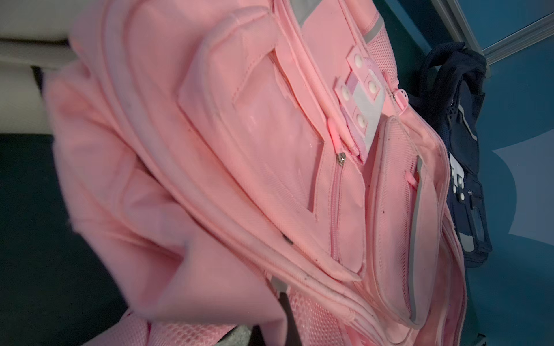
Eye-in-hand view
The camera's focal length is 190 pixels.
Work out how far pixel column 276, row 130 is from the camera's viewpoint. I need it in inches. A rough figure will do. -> I'd estimate 5 in.
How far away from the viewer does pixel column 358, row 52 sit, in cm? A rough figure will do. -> Looks like 21 cm.
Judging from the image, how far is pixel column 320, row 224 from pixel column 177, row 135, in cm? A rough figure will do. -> Estimated: 10 cm.
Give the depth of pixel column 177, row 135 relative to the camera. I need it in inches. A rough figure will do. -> The depth is 3 in.
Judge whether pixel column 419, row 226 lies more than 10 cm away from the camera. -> Yes
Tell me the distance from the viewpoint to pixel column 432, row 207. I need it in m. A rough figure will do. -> Roughly 0.23 m.
